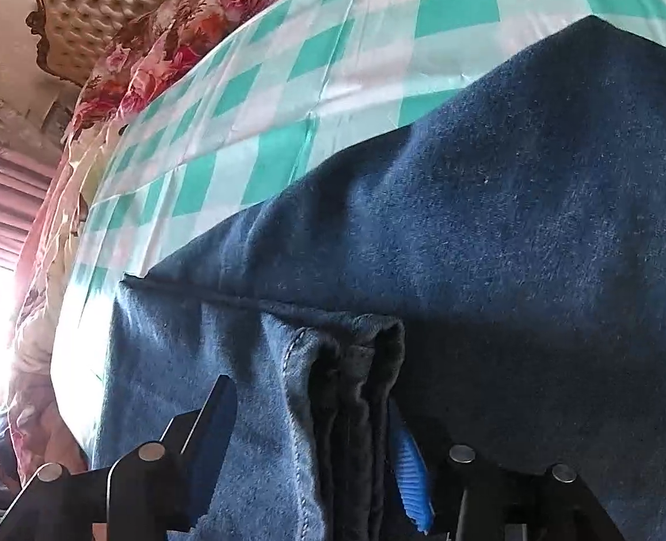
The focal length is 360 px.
* **point <533, 540> z distance from camera (metres):** 0.050
* **point <22, 438>-point <450, 22> closer to camera:** point <450, 22>
* **farthest of point <367, 34> and point <62, 83>:** point <62, 83>
* **camera range to point <401, 389> (metres):** 0.115
* **sensor-to-point <546, 50> distance (metres):** 0.089
* **estimated 3D distance, point <450, 22> to point <533, 540> (metres):** 0.238
